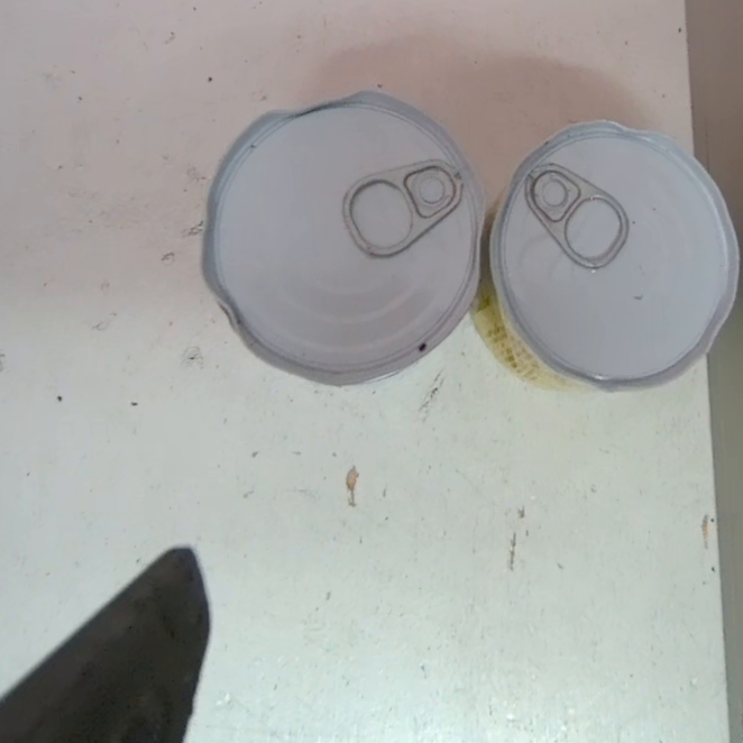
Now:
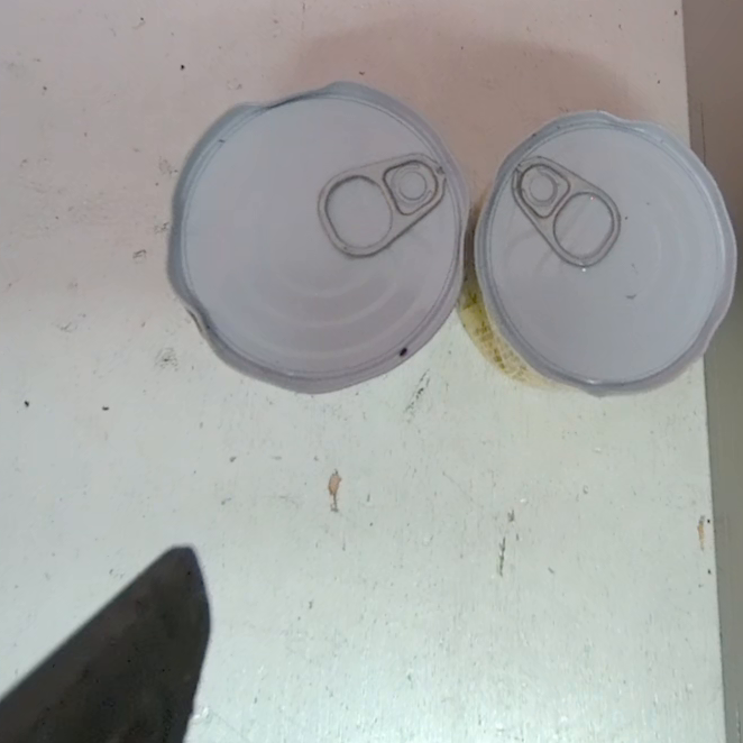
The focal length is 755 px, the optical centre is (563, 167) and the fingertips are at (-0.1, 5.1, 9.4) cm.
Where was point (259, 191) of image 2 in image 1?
[286, 194]
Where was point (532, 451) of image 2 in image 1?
[542, 449]
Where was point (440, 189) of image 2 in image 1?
[457, 193]
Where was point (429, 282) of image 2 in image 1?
[446, 282]
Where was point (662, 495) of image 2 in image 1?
[668, 493]
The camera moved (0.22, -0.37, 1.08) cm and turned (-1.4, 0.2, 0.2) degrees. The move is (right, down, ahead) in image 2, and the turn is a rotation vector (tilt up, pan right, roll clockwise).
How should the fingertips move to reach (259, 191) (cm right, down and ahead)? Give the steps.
Same point in image 1: (286, 194)
Lens distortion: small
With the camera's turn undone = (286, 194) rotated by (1.4, -0.2, -0.2) degrees = (283, 177)
Parallax in x = 283 − 259 = 24 px
Pixels from centre = 283 − 563 = -280 px
Depth = (focal length × move right − pixels from centre × move ahead) / parallax = (755 × 0.22 − (-280) × 1.08) / 24 = (166.1 − (-302.4)) / 24 = 468.5 / 24 = 19.5 cm
Right of the camera = (x − centre x) × depth / focal length = (259 − 563) × 19.5 / 755 = -7.9 cm
Down from the camera = (y − centre y) × depth / focal length = (191 − 167) × 19.5 / 755 = 0.6 cm
Offset = (right, down, depth) − fingertips = (-7.9, 0.6, 19.5) − (-0.1, 5.1, 9.4) = (-7.8, -4.5, 10.1) cm
Would the fingertips close on that exact spot? no
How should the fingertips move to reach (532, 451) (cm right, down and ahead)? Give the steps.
Same point in image 1: (542, 449)
Lens distortion: small
With the camera's turn undone = (542, 449) rotated by (1.4, -0.2, -0.2) degrees = (541, 428)
Parallax in y = 428 − 451 = -23 px
Pixels from centre = 428 − 167 = 261 px
Depth = (focal length × move down − pixels from centre × move ahead) / parallax = (755 × (-0.37) − 261 × 1.08) / (-23) = (-279.35 − 281.88) / (-23) = -561.23 / (-23) = 24.4 cm
Right of the camera ≈ -1.0 cm
Down from the camera ≈ 8.6 cm
Offset = (right, down, depth) − fingertips = (-1.0, 8.6, 24.4) − (-0.1, 5.1, 9.4) = (-0.9, 3.5, 15.0) cm
Would the fingertips close on that exact spot? no
